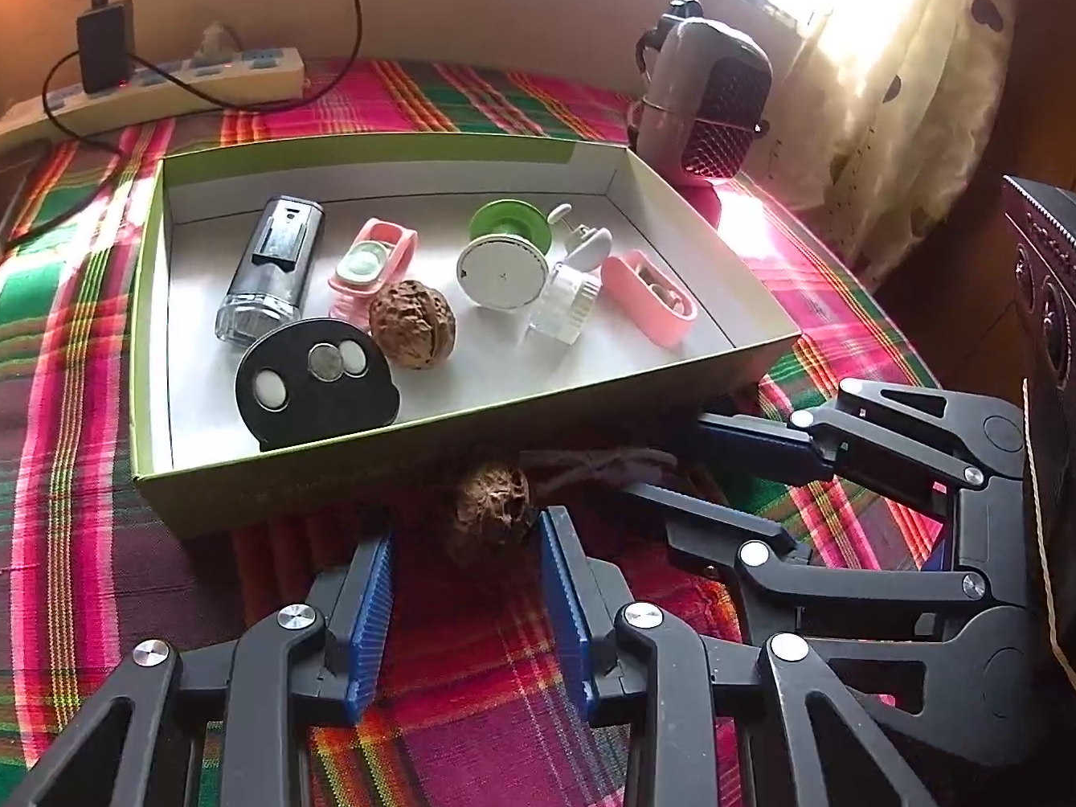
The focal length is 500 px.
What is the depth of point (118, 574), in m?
0.101
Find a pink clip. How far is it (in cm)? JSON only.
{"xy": [374, 268], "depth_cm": 15.7}
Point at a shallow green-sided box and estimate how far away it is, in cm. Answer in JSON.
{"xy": [153, 300], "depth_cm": 13.4}
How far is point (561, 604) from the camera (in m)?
0.092
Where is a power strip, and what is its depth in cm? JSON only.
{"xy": [161, 83], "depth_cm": 24.2}
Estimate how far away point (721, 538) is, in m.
0.111
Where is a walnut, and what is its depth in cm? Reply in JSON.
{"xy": [412, 324], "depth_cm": 14.5}
